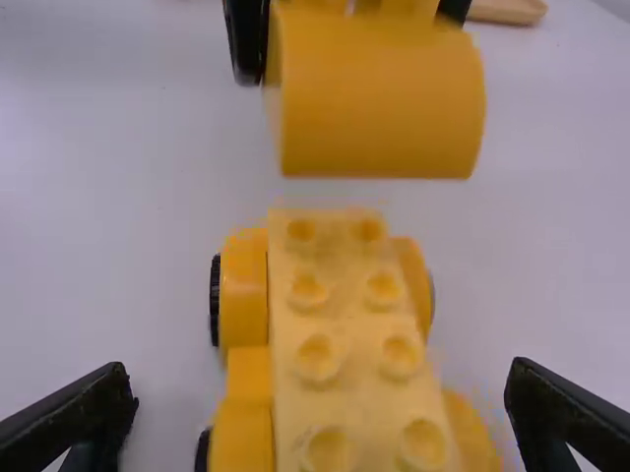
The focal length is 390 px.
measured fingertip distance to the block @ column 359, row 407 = 28 mm
